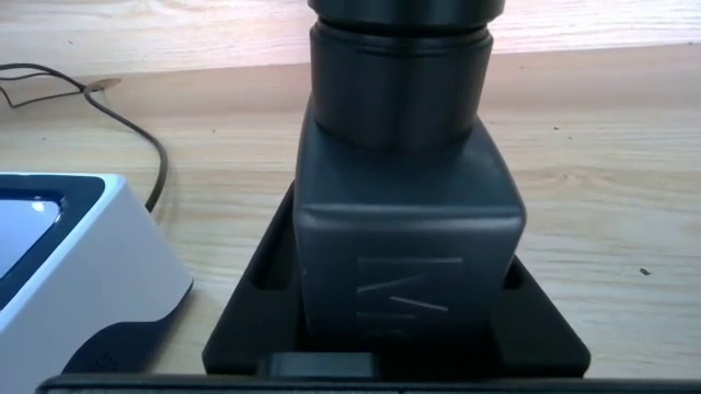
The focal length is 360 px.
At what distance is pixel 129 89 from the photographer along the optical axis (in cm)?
43.1

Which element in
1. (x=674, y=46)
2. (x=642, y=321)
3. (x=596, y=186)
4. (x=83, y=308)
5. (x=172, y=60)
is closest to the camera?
(x=83, y=308)

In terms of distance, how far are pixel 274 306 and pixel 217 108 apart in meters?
0.327

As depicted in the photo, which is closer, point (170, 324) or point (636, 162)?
point (170, 324)

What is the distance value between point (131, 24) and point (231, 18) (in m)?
0.142

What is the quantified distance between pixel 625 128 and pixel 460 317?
265 mm

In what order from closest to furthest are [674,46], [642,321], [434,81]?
[434,81], [642,321], [674,46]

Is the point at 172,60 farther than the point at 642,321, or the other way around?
the point at 172,60

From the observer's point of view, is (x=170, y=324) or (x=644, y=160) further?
(x=644, y=160)

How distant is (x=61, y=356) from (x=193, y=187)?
15.8cm

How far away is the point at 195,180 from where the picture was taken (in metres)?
0.261

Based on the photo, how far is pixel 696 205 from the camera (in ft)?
0.637

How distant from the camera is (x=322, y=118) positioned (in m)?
0.070

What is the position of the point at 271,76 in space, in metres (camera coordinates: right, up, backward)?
(-0.091, 0.143, -0.420)

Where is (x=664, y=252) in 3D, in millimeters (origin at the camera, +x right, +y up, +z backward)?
(157, -27, -175)

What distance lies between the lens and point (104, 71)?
0.508 m

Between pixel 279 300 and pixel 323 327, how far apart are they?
1.2 cm

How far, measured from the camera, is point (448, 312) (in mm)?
68

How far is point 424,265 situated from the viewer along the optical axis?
2.40 inches

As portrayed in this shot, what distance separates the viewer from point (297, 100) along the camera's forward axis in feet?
1.170

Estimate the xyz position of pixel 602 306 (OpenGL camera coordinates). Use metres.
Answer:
(0.113, -0.049, -0.157)

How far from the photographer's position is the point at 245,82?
0.413m

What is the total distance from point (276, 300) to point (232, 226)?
15.1 centimetres
